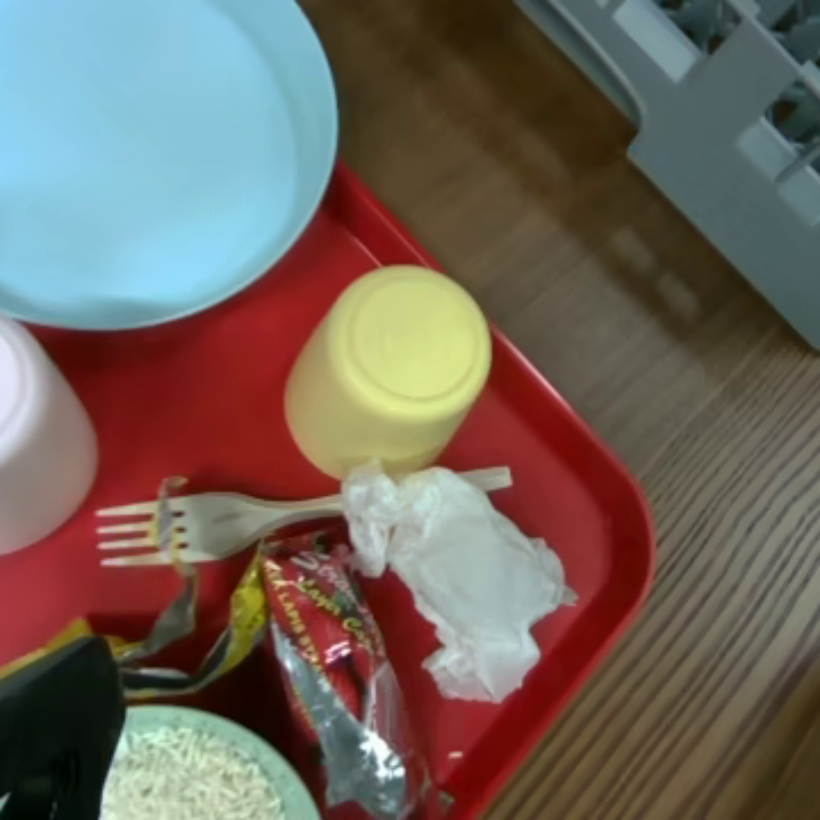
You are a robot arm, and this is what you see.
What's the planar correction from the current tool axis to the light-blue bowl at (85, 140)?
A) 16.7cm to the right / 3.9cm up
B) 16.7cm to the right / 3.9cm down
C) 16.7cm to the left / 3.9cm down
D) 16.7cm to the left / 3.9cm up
D

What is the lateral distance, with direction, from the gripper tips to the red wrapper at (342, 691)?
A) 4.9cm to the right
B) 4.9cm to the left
B

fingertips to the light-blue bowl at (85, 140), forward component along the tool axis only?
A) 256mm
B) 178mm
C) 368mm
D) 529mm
A

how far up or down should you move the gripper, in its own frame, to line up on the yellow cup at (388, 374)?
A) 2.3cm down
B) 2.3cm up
A

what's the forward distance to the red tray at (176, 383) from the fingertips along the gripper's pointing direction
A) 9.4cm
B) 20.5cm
B

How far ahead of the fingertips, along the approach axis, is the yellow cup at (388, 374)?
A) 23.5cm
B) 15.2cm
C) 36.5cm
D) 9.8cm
B

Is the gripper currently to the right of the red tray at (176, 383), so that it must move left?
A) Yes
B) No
A

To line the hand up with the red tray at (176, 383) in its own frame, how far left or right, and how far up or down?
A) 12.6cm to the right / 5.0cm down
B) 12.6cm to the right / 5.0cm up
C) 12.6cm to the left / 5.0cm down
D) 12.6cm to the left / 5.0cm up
C

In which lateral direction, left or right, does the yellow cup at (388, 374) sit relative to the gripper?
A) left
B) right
A

